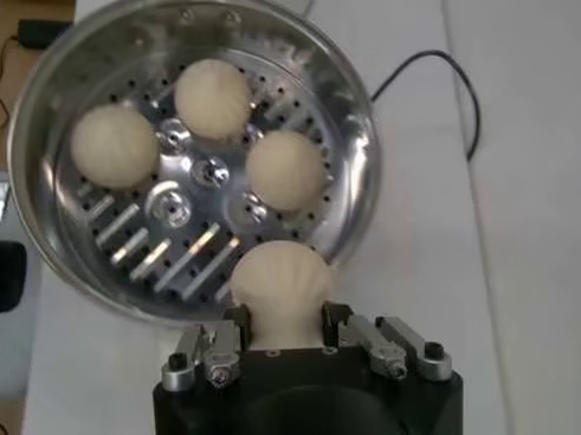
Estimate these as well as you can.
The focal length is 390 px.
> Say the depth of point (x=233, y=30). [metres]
0.385 metres
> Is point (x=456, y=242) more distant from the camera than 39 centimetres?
Yes
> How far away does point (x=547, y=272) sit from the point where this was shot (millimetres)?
583 millimetres
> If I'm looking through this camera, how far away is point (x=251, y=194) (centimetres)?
38.6 centimetres
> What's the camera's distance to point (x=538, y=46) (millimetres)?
699 millimetres
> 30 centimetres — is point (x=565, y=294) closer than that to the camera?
No
